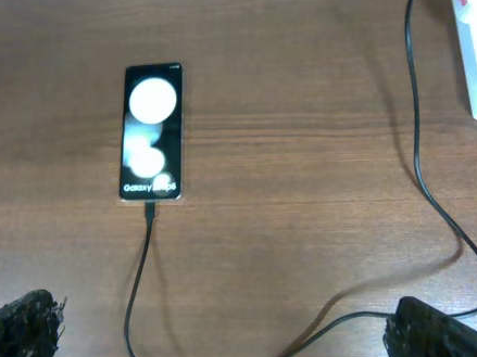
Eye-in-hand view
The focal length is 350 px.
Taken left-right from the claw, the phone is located nine centimetres left.
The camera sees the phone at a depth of forty-one centimetres.
